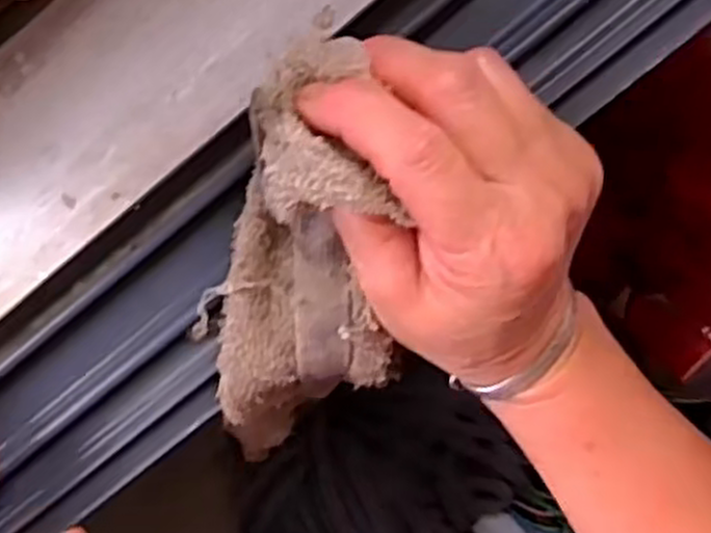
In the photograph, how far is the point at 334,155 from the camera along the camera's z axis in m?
0.239

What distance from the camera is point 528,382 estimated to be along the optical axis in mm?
291

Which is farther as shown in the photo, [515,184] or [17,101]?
[17,101]

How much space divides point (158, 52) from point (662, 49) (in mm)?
189

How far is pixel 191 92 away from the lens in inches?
12.88

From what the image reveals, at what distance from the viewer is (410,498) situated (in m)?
0.612

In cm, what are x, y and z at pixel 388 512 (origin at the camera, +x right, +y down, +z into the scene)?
(2.2, 17.5, 60.3)

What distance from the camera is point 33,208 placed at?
0.337m

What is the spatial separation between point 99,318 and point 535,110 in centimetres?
18.3

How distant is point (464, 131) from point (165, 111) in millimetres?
142

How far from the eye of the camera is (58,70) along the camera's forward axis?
1.094 feet

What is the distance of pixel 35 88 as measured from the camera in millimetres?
334

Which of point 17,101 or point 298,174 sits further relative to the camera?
point 17,101

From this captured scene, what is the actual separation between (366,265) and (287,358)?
54 mm

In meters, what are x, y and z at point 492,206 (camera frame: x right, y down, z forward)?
(0.038, -0.017, 0.234)

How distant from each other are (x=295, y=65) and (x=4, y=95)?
15.4cm

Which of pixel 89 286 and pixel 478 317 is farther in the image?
pixel 89 286

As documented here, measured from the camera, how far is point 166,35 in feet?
1.073

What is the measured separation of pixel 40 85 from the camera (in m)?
0.334

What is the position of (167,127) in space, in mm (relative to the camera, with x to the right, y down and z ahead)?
(-76, -56, 329)

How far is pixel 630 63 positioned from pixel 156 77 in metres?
0.179
